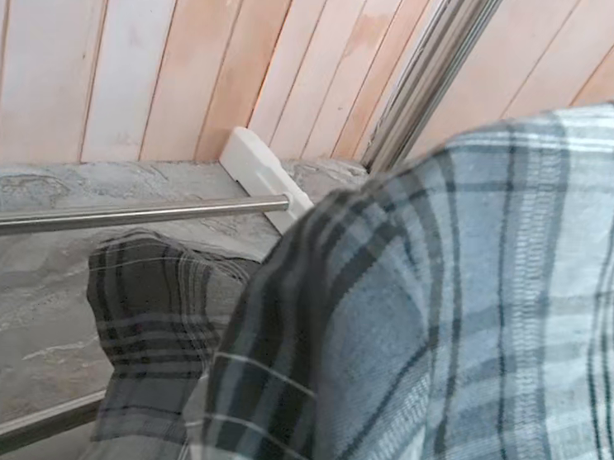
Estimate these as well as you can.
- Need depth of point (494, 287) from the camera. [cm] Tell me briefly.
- Looking through the camera, point (494, 287) is about 12 cm away.
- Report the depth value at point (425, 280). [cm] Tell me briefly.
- Point (425, 280) appears at a camera distance of 10 cm.
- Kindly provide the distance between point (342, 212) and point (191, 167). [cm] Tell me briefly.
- The Euclidean distance from point (342, 212) to point (191, 167) measures 56 cm.
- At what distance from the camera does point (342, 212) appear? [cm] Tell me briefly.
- The depth of point (342, 212) is 10 cm.
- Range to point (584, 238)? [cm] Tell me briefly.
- The depth of point (584, 238) is 13 cm.
